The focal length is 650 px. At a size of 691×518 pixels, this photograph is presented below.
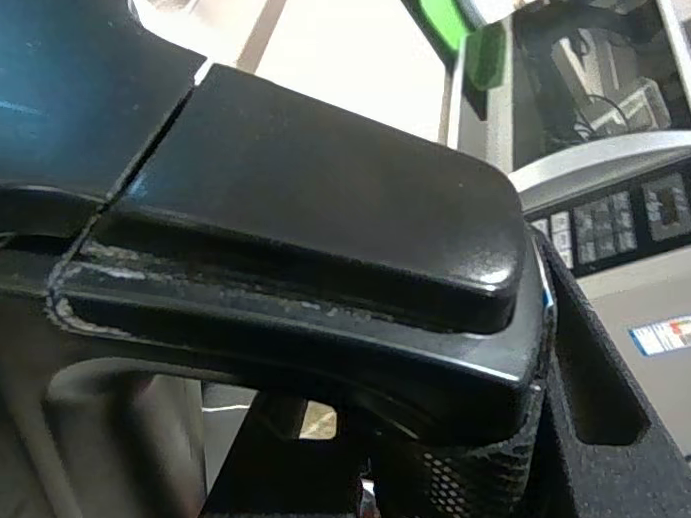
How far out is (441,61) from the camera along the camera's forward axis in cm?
90.4

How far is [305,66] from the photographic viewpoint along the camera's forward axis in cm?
63.7

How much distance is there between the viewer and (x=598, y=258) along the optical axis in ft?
1.725

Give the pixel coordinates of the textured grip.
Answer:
(454, 490)

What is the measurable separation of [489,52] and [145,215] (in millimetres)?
870

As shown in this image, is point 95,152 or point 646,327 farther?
point 646,327

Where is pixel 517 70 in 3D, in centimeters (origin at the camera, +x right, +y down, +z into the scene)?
(21.1, -23.0, 78.8)

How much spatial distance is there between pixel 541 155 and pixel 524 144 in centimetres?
3.8

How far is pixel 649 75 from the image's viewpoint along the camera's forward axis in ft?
2.011

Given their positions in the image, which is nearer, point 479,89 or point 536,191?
point 536,191

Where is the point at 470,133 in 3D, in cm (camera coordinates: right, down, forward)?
(15.2, -15.0, 78.2)

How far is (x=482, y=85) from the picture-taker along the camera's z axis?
0.828m

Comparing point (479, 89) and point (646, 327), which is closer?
point (646, 327)

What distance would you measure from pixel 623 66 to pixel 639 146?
0.469ft

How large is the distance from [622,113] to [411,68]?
0.302 meters

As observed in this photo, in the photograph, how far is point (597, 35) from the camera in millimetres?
716

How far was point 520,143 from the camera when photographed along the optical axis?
2.291ft

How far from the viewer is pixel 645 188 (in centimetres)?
53.3
